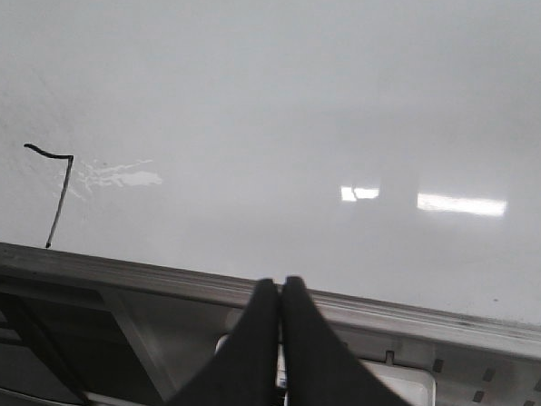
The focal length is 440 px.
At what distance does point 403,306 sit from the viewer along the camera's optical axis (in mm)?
281

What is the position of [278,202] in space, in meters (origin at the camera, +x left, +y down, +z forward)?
(-0.005, -0.001, 0.297)

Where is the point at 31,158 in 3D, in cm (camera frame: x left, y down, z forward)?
(18.2, -3.4, 34.5)

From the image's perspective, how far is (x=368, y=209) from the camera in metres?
0.28

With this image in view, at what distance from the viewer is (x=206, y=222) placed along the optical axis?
0.31m

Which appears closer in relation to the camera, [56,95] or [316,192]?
[316,192]

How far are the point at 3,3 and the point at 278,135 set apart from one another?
239 mm

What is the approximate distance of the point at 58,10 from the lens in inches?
12.92

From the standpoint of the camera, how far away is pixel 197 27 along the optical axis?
301 mm

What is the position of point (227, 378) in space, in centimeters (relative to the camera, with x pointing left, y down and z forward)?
(0.7, 2.8, 7.2)

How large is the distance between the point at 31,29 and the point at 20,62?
2.6 cm

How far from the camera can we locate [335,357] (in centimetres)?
7.7

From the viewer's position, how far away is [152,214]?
0.32 meters

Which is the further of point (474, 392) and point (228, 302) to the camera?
point (474, 392)

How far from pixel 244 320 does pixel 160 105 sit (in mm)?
252

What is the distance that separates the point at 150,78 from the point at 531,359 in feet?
0.99

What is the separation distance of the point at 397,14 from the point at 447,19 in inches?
1.14

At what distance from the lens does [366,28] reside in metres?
0.27

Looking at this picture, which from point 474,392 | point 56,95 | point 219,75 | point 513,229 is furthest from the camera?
point 474,392

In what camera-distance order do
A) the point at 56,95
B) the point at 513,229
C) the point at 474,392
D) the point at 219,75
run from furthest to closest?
the point at 474,392 > the point at 56,95 > the point at 219,75 > the point at 513,229

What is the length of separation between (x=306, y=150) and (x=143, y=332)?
0.948ft

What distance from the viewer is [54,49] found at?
0.33 m
